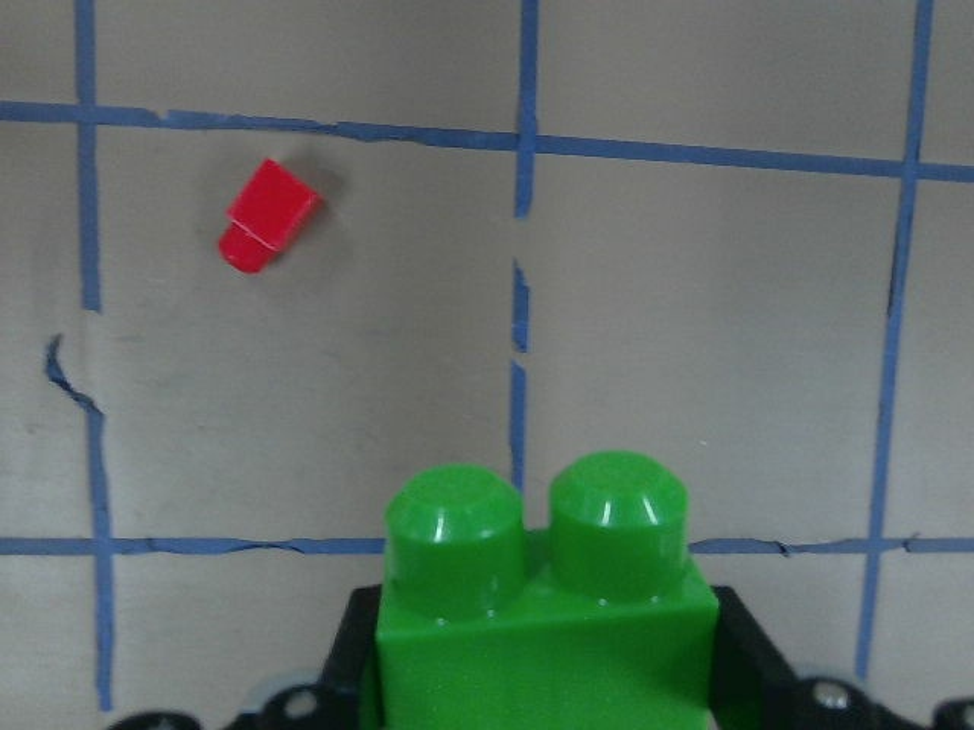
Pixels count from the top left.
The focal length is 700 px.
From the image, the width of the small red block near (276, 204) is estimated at 1.4 inches.
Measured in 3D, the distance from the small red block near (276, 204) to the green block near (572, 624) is 11.6 inches.
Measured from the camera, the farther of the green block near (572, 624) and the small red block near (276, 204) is the small red block.
